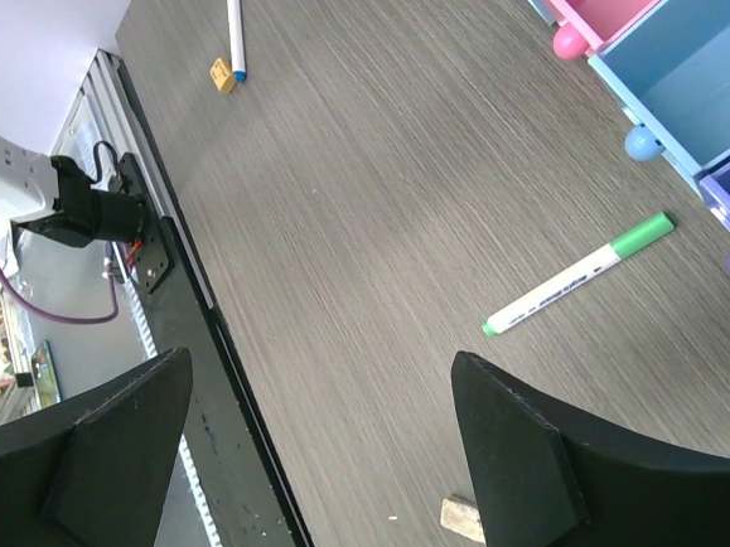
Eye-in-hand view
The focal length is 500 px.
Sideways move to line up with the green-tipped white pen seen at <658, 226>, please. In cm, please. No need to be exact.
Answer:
18 cm to the right
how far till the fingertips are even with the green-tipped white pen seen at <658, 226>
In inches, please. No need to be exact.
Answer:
5 in
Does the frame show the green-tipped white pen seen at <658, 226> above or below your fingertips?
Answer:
above
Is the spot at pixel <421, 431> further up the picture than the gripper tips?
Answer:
no
